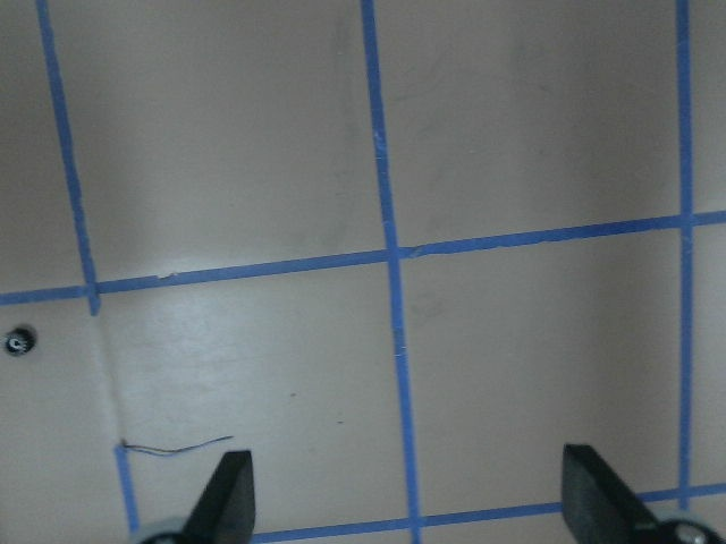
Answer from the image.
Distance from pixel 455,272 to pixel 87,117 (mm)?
315 mm
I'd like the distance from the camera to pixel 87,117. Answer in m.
0.410 m
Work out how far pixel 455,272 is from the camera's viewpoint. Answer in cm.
43.2 cm
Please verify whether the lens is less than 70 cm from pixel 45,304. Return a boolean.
true
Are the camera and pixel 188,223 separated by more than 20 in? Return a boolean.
false
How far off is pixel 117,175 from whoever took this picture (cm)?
41.7 cm
